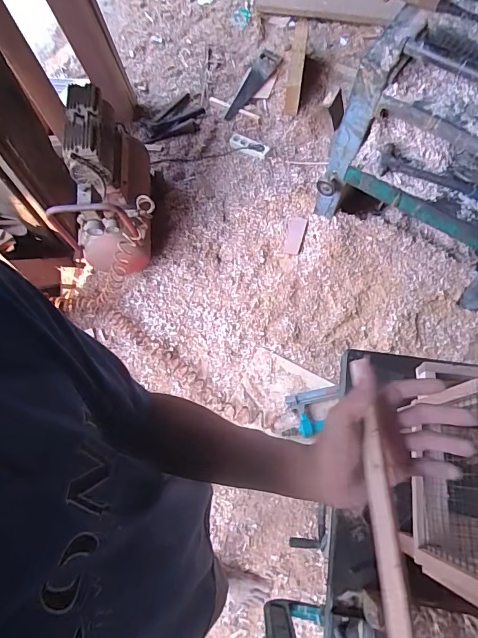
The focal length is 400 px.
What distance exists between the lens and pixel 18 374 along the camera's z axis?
25.7 cm

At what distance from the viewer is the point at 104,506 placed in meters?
0.293

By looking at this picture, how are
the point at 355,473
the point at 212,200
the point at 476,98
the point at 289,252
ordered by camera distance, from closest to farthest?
the point at 355,473 → the point at 476,98 → the point at 289,252 → the point at 212,200

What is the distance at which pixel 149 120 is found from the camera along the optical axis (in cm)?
214.9

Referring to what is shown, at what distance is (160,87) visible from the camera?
237.1 cm

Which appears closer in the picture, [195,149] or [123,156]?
[123,156]

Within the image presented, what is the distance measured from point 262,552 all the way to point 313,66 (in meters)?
2.280

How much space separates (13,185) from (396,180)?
1.244m

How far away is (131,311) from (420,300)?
1.085 meters

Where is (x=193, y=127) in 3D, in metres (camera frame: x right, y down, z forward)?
(-0.236, -0.989, 2.068)

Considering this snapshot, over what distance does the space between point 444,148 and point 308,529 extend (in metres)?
1.160

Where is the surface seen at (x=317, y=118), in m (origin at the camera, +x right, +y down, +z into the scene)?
(0.391, -0.996, 1.988)

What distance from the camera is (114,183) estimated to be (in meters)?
1.425

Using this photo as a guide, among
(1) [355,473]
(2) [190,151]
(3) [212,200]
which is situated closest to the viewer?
(1) [355,473]

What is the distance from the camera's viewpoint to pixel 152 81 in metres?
2.438

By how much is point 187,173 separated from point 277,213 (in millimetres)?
540

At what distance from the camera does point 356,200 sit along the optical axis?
1.624 metres

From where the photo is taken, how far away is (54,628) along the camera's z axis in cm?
23.5

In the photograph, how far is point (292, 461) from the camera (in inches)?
14.76

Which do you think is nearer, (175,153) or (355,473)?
(355,473)

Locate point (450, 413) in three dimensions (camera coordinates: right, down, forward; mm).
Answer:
(187, 83, 356)

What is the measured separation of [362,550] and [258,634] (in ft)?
2.677
